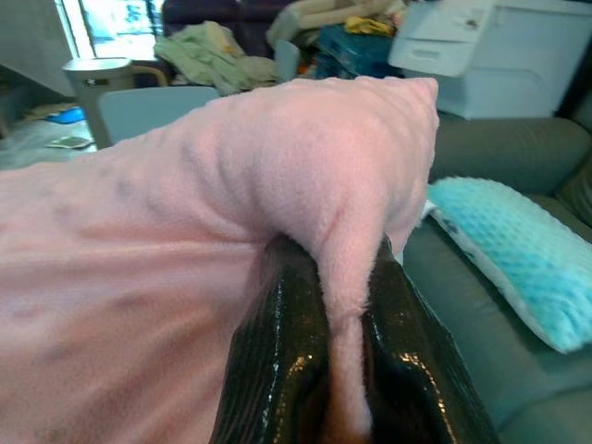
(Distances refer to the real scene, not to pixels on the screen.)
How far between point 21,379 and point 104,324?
24 millimetres

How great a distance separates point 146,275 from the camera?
4.21 inches

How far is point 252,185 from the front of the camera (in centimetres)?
8.8

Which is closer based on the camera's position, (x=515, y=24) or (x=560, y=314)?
(x=560, y=314)

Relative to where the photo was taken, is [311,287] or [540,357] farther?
[540,357]

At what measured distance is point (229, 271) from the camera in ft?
0.341

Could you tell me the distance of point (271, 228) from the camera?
89mm

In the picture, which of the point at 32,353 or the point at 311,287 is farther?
the point at 32,353

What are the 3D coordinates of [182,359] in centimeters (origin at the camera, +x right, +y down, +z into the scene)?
(-3.1, 3.8, 10.2)

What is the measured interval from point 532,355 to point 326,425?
622 mm

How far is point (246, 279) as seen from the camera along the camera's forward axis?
4.02 inches

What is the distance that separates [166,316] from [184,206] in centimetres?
3.1

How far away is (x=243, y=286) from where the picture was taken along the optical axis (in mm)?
103

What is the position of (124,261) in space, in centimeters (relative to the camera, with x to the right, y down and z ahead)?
(-5.0, 1.2, 10.7)

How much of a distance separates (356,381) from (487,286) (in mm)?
682

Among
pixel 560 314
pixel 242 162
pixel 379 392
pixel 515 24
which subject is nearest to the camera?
pixel 379 392

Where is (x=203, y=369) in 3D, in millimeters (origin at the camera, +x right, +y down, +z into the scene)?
(-25, 40, 101)

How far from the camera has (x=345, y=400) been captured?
6.3 cm

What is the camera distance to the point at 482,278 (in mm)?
673

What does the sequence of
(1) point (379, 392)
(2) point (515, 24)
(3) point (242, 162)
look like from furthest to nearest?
(2) point (515, 24), (3) point (242, 162), (1) point (379, 392)

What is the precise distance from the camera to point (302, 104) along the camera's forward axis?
9.0 centimetres

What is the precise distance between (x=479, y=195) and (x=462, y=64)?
0.394 metres

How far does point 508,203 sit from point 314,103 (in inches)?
30.17
